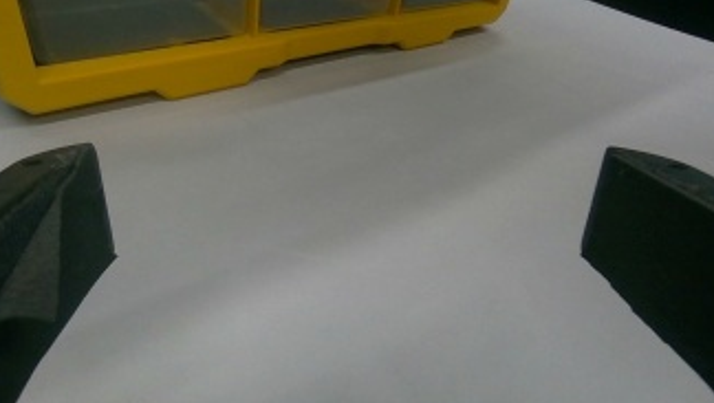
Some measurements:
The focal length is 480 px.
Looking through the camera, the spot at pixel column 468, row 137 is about 29 cm away.
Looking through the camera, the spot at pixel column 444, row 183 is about 24 cm away.
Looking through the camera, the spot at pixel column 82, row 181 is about 8 cm away.
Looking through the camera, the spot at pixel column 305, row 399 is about 14 cm away.
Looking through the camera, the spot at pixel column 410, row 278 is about 19 cm away.
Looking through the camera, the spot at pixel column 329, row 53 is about 35 cm away.
